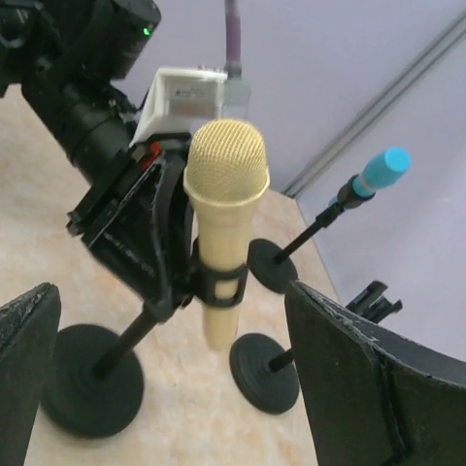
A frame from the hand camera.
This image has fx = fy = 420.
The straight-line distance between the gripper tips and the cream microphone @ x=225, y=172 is 10.0 cm.
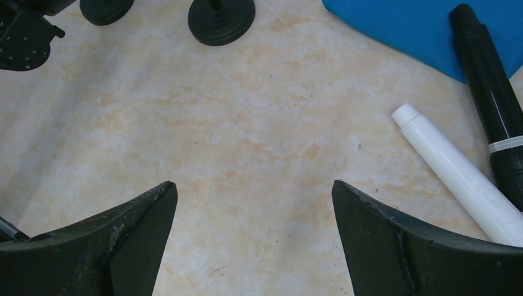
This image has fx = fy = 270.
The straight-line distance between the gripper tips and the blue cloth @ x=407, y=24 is 31.9 cm.
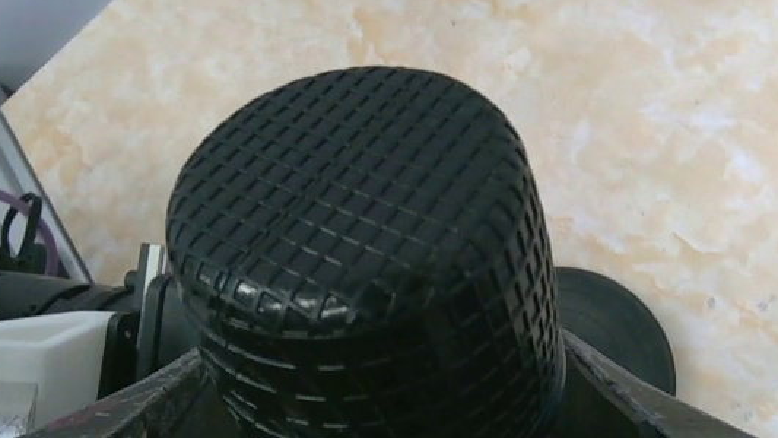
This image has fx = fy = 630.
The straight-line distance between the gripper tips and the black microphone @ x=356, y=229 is 8.3 cm.
